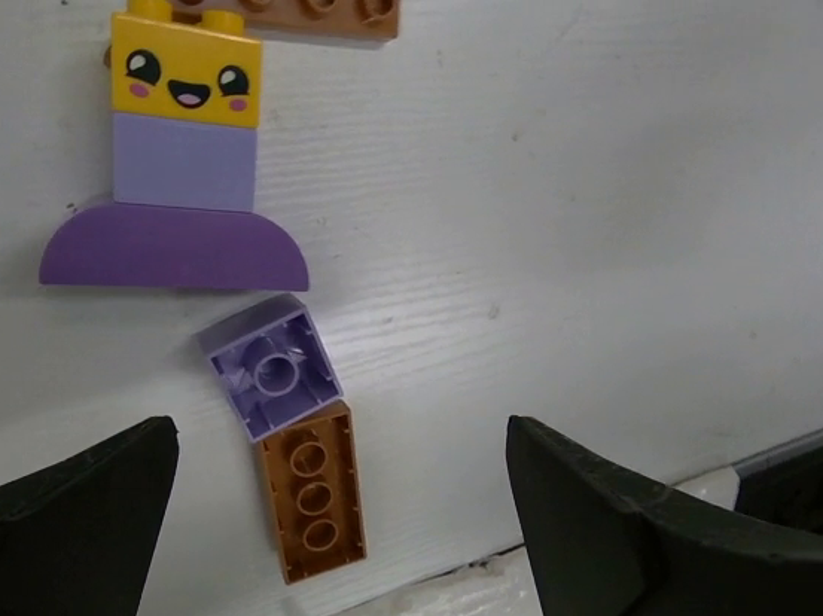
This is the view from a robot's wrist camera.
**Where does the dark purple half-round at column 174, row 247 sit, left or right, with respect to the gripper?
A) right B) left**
B

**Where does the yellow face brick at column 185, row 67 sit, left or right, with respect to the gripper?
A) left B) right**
A

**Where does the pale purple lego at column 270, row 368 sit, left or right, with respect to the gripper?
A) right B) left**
B

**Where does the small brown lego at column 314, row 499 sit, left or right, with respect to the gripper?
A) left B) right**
A

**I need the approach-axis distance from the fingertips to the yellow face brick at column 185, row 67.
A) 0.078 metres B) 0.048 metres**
B

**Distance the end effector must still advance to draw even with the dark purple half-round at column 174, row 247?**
0.027 metres

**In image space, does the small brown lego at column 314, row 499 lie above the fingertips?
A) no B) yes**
A

